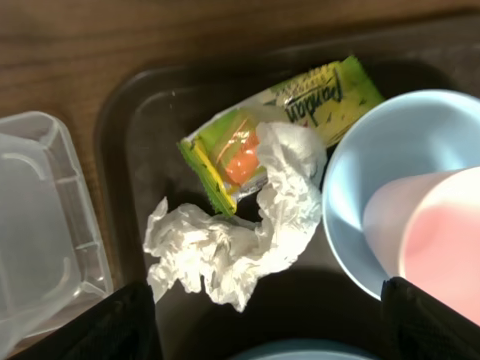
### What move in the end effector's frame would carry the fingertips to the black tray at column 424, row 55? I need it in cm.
Move 10.8 centimeters to the right, 5.2 centimeters up and 16.2 centimeters forward.

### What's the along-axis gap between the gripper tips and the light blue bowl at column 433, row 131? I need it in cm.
12.2 centimeters.

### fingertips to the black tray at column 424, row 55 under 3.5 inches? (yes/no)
No

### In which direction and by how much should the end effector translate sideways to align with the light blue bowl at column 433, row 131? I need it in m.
Best guess: 0.104 meters to the right.

